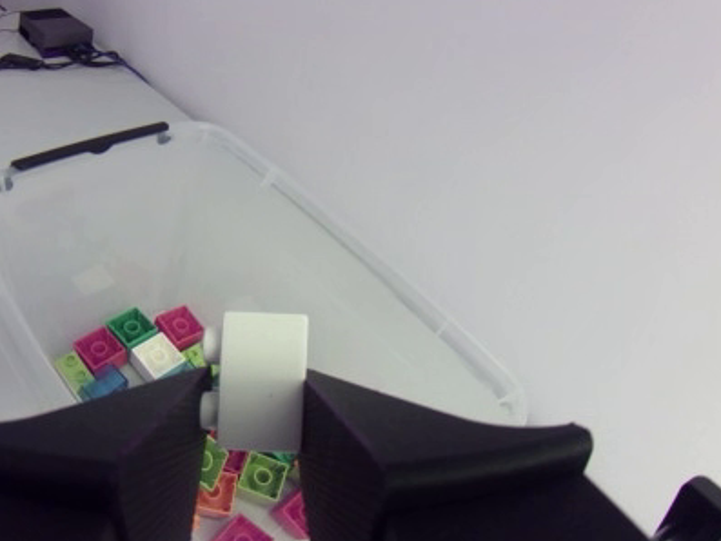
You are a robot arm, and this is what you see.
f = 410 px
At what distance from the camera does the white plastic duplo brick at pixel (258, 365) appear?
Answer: The camera is 0.086 metres from the white plastic duplo brick at pixel (258, 365).
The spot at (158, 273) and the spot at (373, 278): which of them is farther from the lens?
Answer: The spot at (158, 273).
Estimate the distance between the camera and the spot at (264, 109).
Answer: 0.541 metres or so.
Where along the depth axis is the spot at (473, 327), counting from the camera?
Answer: 0.488 metres or so.
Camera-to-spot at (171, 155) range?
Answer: 0.244 metres from the camera.
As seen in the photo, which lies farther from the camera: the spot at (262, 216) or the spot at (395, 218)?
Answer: The farther one is the spot at (395, 218).
